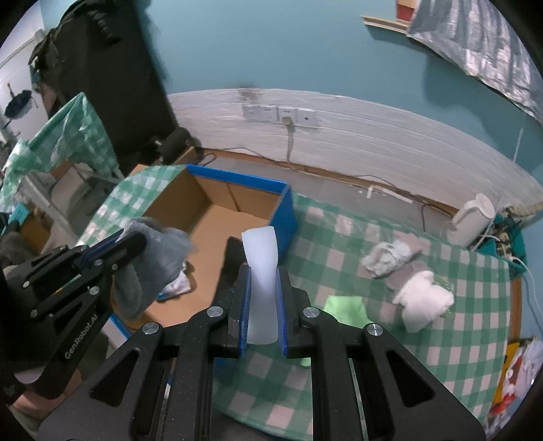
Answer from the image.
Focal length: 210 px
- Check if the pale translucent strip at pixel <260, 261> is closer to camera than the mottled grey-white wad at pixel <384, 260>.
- Yes.
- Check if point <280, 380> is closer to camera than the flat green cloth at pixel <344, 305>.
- Yes.
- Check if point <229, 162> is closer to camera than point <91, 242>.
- No.
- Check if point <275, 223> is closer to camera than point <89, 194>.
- Yes.
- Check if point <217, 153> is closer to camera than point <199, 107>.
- No.
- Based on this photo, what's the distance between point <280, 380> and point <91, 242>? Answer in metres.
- Around 0.600 m.
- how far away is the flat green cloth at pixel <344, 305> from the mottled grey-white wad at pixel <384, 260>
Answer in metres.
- Around 0.096 m.
